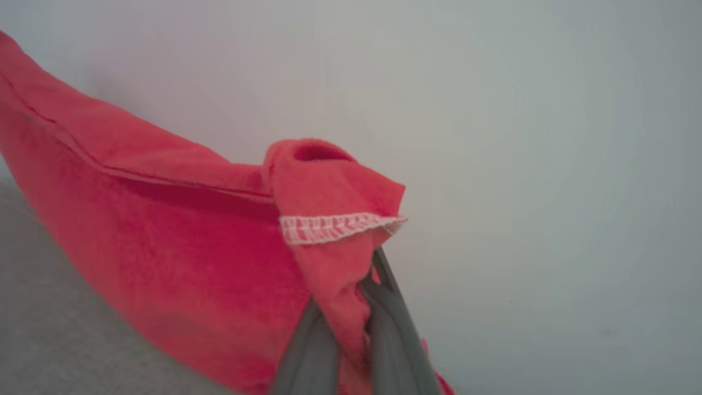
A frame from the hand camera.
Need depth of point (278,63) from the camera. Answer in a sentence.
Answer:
The depth is 292 millimetres.
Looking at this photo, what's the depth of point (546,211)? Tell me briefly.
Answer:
About 253 millimetres from the camera.
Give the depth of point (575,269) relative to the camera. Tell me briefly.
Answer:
Around 250 millimetres.
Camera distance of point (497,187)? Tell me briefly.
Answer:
261 millimetres, roughly.
